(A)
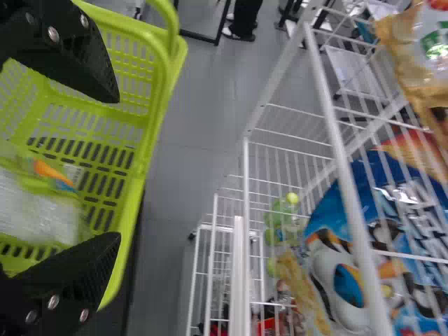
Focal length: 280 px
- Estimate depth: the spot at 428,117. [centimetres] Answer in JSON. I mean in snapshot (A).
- {"value_cm": 33.9}
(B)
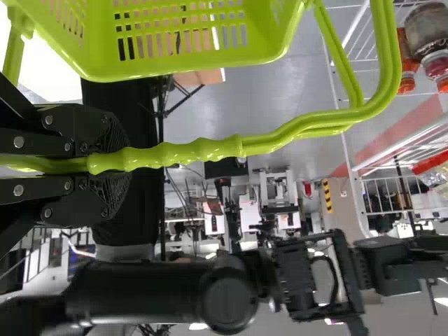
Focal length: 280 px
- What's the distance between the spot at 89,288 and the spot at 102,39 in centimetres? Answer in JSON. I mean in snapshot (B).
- {"value_cm": 29.9}
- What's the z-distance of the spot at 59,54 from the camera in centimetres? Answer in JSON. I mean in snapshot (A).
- {"value_cm": 10.6}
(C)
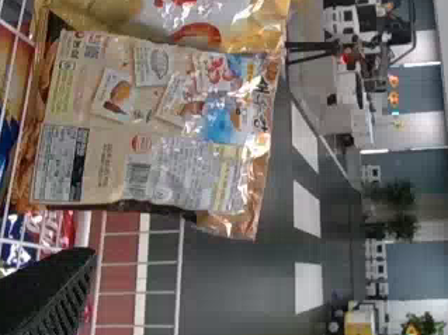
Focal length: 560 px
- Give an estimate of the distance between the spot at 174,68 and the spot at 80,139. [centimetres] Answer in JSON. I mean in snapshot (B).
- {"value_cm": 20.6}
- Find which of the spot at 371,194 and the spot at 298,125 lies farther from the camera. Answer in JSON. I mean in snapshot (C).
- {"value": "spot at 371,194"}
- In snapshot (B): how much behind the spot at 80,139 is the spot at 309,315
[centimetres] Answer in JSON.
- {"value_cm": 13.2}
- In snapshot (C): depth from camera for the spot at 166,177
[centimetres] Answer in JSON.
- {"value_cm": 46.7}
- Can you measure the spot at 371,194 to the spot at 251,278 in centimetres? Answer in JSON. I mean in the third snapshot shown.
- {"value_cm": 405.0}
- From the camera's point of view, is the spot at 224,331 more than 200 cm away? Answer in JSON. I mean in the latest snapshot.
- {"value": true}
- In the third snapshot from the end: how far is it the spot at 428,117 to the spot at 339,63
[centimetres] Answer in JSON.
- {"value_cm": 204.5}
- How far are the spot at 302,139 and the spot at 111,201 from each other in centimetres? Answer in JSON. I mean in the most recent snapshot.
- {"value_cm": 612.9}
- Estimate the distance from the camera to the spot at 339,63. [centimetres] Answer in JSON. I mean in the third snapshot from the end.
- {"value_cm": 214.0}
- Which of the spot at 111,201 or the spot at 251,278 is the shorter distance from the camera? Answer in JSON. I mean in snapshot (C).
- {"value": "spot at 111,201"}
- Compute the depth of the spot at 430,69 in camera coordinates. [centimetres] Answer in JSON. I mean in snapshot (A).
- {"value_cm": 34.1}
